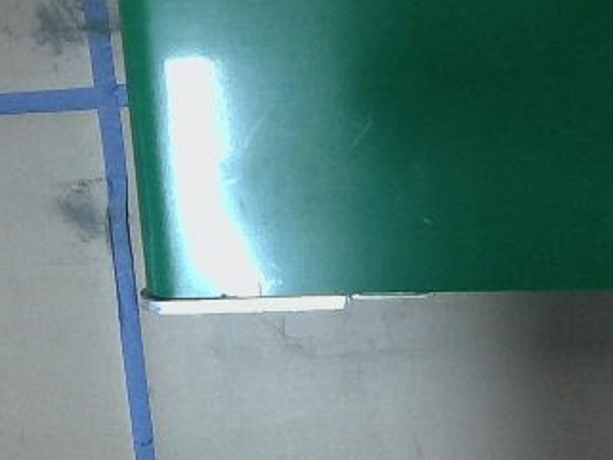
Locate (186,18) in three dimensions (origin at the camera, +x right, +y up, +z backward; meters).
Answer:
(-0.044, 0.078, -0.321)

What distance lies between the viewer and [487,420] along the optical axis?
1.414 feet

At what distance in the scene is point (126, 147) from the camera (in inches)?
16.05

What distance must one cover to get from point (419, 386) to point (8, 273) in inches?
8.05

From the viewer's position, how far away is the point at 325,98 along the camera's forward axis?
0.327m

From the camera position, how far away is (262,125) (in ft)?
1.086

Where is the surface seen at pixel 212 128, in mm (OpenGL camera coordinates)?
(-35, 38, -332)

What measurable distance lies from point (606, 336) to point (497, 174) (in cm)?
13.0

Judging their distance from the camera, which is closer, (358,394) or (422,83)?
(422,83)

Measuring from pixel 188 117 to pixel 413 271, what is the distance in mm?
105

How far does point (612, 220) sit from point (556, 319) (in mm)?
94

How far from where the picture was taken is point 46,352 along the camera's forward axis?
0.441 m

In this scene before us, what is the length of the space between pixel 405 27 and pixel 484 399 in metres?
0.198

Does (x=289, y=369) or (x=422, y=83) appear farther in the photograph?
(x=289, y=369)

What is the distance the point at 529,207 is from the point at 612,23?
0.073 meters

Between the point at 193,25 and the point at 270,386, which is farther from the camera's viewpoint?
the point at 270,386

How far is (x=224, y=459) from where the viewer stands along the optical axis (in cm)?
44.9

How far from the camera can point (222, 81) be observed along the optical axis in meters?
0.327

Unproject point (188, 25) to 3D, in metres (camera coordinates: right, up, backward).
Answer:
(-0.043, 0.075, -0.322)

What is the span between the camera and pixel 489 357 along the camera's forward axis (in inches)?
16.59

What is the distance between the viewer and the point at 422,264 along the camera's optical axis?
34.2 cm

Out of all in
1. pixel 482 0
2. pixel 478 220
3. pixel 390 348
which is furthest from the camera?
pixel 390 348

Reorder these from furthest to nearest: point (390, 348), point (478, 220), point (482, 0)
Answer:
point (390, 348)
point (478, 220)
point (482, 0)
